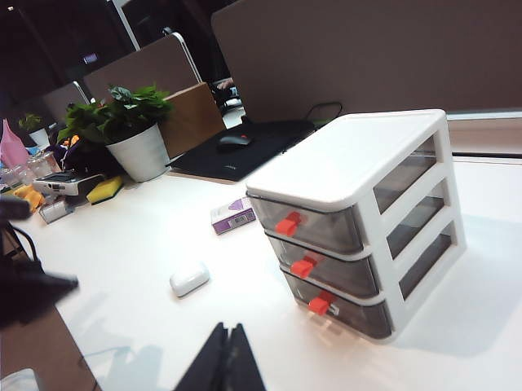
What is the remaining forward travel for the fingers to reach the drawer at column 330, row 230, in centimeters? 17.9 cm
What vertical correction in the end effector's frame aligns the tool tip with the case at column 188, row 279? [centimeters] 28.7 cm down
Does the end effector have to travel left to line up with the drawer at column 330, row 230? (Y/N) N
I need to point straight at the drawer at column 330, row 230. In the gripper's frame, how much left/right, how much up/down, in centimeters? 5.8 cm to the right / 10.0 cm down
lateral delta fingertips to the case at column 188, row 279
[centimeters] 10.4 cm to the left
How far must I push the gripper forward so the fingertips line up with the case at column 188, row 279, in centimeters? 31.2 cm
